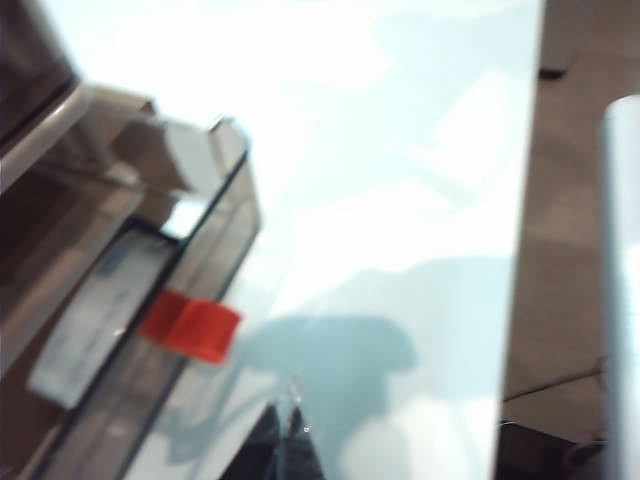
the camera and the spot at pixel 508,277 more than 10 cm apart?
yes
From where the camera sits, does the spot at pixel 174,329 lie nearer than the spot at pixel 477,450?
yes
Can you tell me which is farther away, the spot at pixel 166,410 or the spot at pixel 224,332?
The spot at pixel 166,410, it's more distant.
